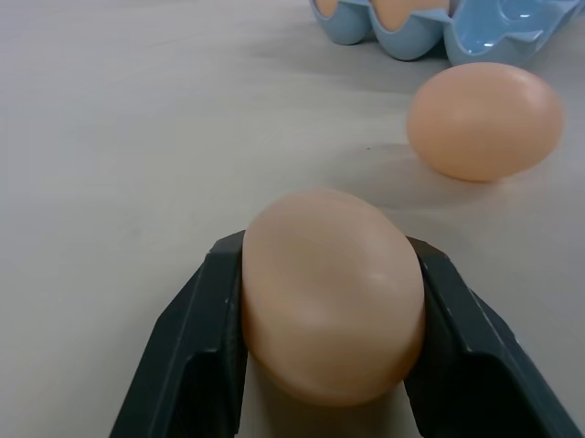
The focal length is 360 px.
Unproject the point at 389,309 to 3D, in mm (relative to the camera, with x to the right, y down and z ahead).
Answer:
(18, 16, 64)

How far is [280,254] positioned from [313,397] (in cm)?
2.7

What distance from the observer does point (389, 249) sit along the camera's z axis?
7.2 cm

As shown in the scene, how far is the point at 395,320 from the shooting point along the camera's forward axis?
64 millimetres

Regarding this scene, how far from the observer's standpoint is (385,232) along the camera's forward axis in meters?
0.08

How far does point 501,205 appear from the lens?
0.12 m

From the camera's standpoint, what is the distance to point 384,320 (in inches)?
2.49

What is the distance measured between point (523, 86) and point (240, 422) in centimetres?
11.9

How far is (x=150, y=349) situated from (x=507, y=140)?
0.360ft

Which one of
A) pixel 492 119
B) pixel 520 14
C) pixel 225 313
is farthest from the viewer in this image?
pixel 520 14

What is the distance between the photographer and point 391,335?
63mm

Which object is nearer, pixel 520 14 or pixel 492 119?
pixel 492 119

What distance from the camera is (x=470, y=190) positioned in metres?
0.12

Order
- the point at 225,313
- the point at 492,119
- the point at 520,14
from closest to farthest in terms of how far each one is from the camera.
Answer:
the point at 225,313 → the point at 492,119 → the point at 520,14

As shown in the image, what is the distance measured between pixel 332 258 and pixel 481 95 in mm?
75

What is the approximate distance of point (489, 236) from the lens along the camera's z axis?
4.26 inches

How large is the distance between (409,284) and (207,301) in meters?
0.04

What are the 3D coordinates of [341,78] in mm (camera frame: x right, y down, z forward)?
(28, -79, 199)

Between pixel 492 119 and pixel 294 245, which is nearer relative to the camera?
pixel 294 245

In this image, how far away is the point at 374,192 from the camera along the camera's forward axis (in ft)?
0.41

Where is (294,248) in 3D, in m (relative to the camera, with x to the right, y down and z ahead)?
(0.001, 0.005, 0.071)

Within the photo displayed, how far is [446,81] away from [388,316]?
8.4cm
